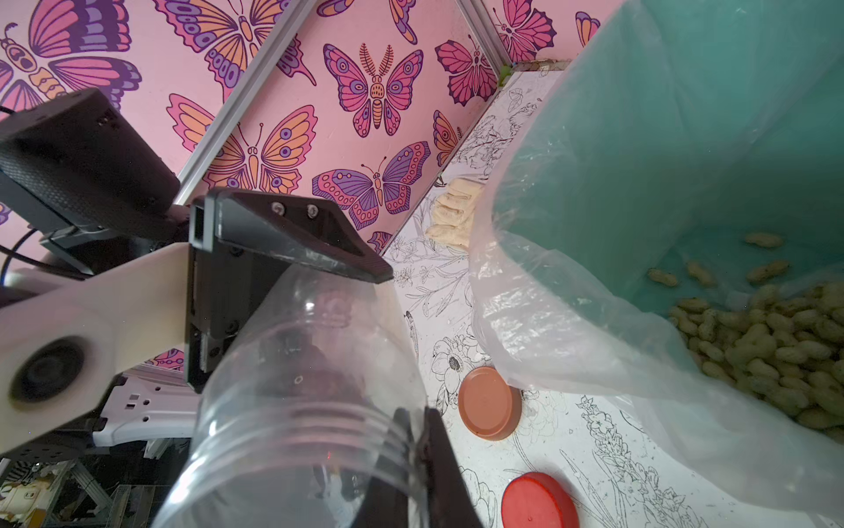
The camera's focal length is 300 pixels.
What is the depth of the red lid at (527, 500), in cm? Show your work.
Actual size ≈ 6.8 cm
Opposite edges: (501, 500), (571, 500)
Size in the image = 571 − 501 = 70 px
Distance = focal length × actual size / size in the image = 300 × 6.8 / 70 = 29.1 cm
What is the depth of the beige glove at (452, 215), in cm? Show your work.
Actual size ≈ 13.9 cm
Opposite edges: (445, 244), (462, 178)
Size in the image = √((462 − 445)² + (244 − 178)²) = 68 px
Distance = focal length × actual size / size in the image = 300 × 13.9 / 68 = 61.3 cm
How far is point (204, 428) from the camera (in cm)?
8.5
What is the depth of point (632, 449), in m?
0.29
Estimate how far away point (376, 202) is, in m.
0.74
